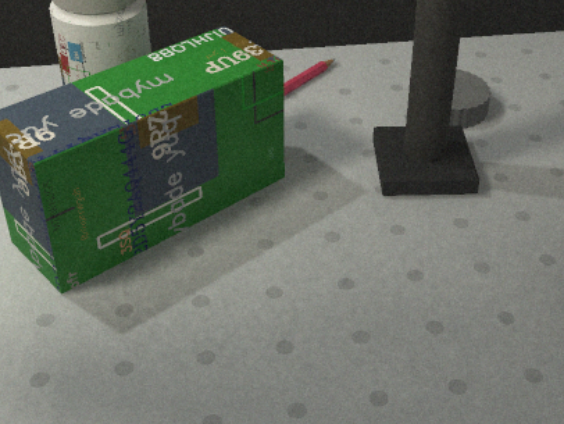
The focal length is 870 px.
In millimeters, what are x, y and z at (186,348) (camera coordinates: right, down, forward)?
(-50, 72, 476)

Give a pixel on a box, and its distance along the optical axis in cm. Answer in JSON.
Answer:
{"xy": [136, 153], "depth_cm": 49.2}

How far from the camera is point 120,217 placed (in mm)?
508

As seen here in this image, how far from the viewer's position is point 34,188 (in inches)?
18.34

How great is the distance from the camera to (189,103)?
49.9 cm

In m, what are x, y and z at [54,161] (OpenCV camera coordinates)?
(-0.116, -0.026, 0.458)

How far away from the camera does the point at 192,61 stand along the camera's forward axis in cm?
52.9

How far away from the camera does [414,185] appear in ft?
1.86

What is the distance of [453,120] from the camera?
2.064 ft

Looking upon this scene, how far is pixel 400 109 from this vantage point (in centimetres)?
65.5

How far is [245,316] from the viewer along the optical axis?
493 mm
